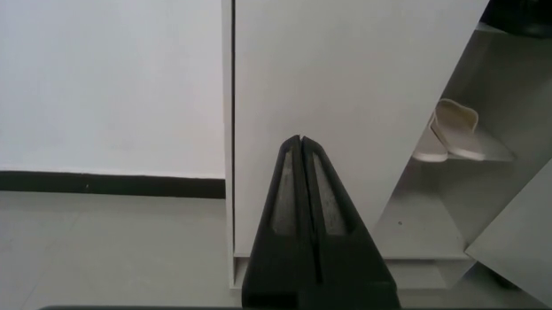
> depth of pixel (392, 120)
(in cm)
31.4 centimeters
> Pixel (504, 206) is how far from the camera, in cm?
46.3 centimeters
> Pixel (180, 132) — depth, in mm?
608 millimeters
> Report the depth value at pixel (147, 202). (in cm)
68.6 centimeters
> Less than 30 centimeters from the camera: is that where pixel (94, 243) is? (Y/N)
N
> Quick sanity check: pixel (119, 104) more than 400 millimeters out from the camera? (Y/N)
Y
